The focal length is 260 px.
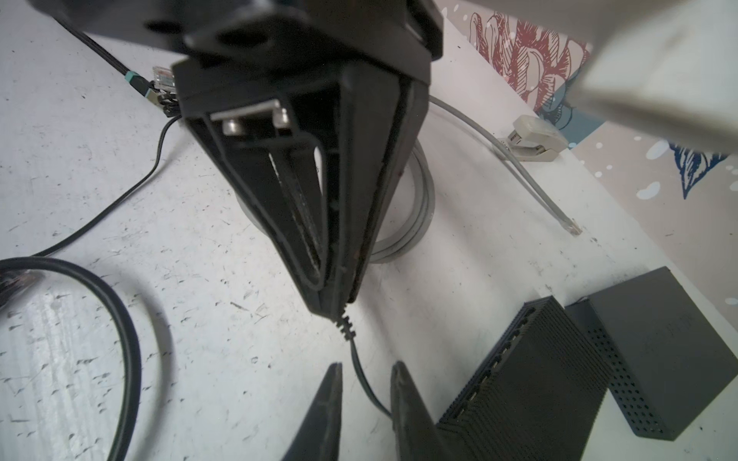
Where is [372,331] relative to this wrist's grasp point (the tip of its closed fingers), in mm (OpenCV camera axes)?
(4, 18, 87)

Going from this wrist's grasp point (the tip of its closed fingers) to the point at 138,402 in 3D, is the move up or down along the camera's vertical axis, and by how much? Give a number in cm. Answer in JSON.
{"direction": "down", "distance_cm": 2.5}

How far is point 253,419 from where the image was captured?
140mm

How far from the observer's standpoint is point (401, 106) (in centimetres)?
7.6

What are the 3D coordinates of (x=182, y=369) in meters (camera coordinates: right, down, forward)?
(-0.101, 0.072, 0.140)

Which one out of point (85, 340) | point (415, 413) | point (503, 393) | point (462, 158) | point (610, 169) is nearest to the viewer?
point (415, 413)

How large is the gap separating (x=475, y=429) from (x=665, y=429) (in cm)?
16.9

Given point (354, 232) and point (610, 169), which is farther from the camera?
point (610, 169)

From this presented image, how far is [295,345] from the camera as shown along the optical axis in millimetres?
162

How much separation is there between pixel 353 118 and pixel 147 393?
0.549 ft

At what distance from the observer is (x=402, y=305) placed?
19.7cm

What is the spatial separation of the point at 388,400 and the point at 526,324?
0.397 feet

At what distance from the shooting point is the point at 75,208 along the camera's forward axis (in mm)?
159

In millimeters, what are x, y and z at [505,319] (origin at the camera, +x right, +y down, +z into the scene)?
(117, 75, 221)

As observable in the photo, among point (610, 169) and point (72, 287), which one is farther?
point (610, 169)

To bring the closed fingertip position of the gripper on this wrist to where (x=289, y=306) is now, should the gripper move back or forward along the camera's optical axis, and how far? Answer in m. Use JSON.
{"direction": "forward", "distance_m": 0.078}

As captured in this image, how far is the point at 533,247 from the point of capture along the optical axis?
0.905ft

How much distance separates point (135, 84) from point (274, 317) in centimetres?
20.1

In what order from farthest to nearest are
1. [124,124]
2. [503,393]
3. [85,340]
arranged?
[124,124] > [503,393] > [85,340]

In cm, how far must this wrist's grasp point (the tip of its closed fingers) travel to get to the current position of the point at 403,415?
2.8

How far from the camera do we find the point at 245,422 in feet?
0.45

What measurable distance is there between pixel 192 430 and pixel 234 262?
0.281ft

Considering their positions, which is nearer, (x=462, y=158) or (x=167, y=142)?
(x=167, y=142)

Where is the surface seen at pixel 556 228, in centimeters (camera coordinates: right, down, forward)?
(22.2, 0.1, 30.4)

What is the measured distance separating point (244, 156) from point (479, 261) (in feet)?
0.72

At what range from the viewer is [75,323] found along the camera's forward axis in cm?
13.5

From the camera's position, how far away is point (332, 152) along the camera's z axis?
64 mm
